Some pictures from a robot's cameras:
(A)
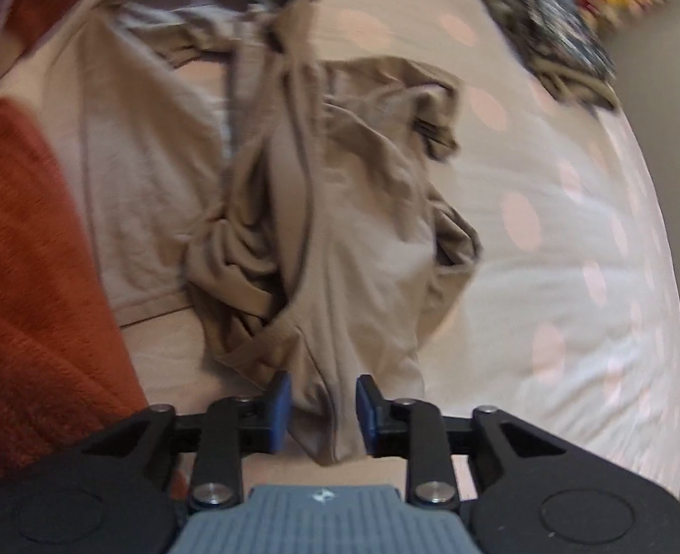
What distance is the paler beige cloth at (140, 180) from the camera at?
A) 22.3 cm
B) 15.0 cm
A
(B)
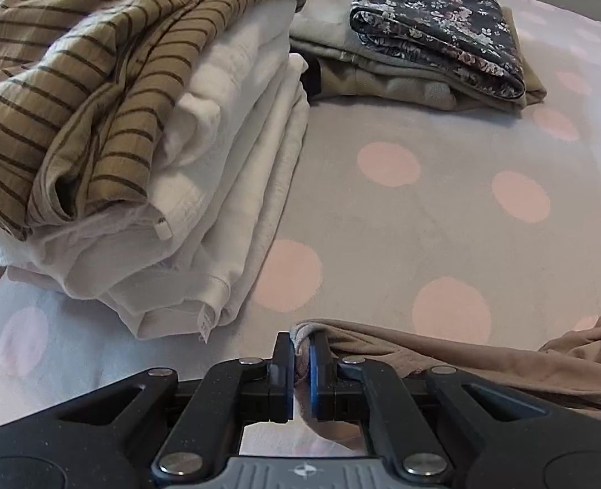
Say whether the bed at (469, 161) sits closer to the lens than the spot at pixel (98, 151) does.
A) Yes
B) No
B
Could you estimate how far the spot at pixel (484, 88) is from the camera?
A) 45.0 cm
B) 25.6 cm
A
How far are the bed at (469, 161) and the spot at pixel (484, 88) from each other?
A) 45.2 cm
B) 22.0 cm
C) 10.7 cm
C
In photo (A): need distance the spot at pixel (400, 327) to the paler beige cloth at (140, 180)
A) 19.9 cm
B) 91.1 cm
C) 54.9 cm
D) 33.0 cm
A
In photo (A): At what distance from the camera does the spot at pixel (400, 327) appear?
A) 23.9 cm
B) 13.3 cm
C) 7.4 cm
A
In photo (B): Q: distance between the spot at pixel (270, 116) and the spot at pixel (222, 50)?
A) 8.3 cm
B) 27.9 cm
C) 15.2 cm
C
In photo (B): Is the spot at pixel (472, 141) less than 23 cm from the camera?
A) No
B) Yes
A
